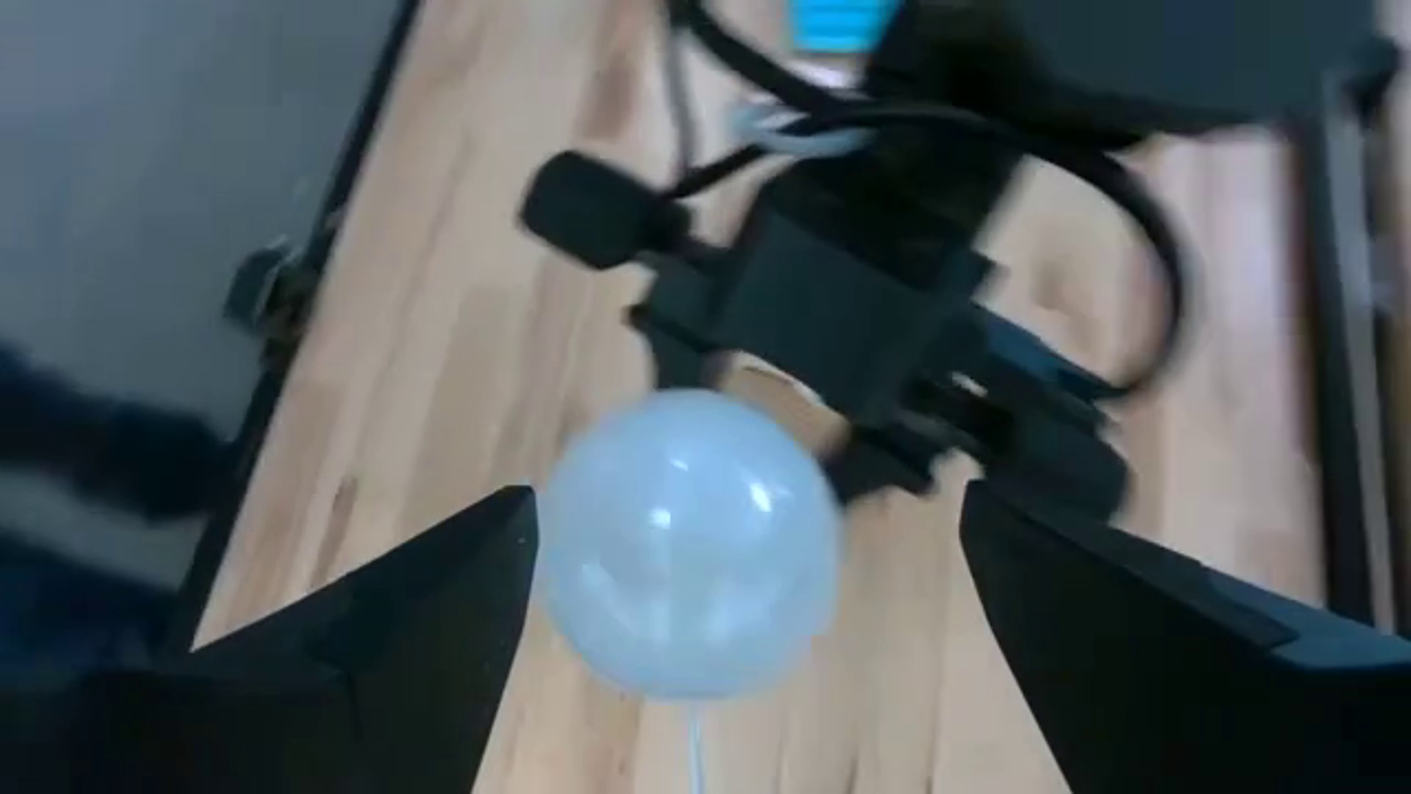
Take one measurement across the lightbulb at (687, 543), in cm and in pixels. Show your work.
True span ~ 5.8 cm
Edges: (687, 389), (687, 700)
Span in the image = 700 - 389 = 311 px
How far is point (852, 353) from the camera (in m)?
0.152
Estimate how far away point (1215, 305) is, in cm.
54.1
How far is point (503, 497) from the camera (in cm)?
10.0
